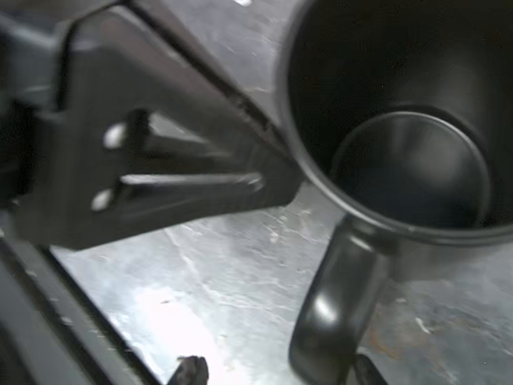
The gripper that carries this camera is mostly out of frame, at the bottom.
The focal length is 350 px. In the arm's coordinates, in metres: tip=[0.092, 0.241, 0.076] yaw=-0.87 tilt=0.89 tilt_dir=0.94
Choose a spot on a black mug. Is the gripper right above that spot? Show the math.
Black mug: pixel (407, 140)
Spot straight below the gripper: (282, 367)
Offset right in the picture ~ 0.049 m
Offset up in the picture ~ 0.082 m
Picture right, in the arm's axes = (cos(yaw), sin(yaw)) = (cos(-0.87), sin(-0.87)) = (0.645, -0.764)
Picture up, in the arm's axes = (-sin(yaw), cos(yaw)) = (0.764, 0.645)
Move = offset right * picture right + offset up * picture up = 0.049 * (0.645, -0.764) + 0.082 * (0.764, 0.645) = (0.094, 0.015) m
New position = tip + move = (0.092, 0.241) + (0.094, 0.015) = (0.186, 0.256) m
Length of the move = sqrt(0.094**2 + 0.015**2) = 0.095 m
Lined up (within 0.02 m)? 0.095 >= 0.02, so no
